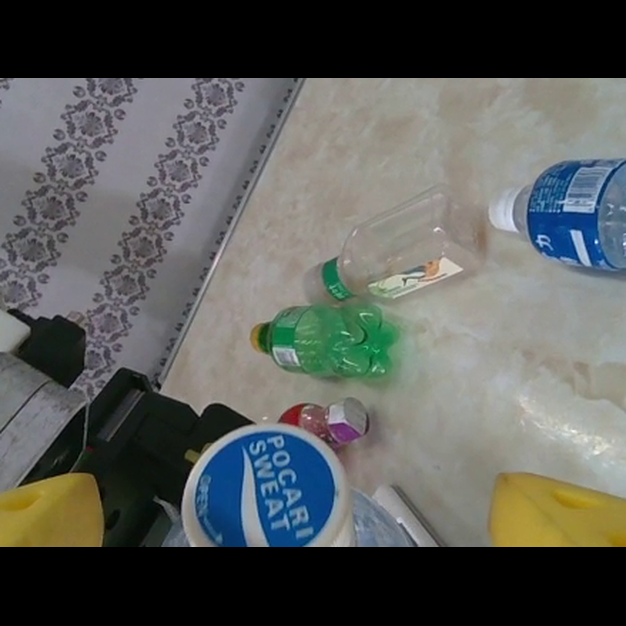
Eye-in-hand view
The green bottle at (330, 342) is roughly 6 centimeters across.
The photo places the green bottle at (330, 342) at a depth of 45 centimeters.
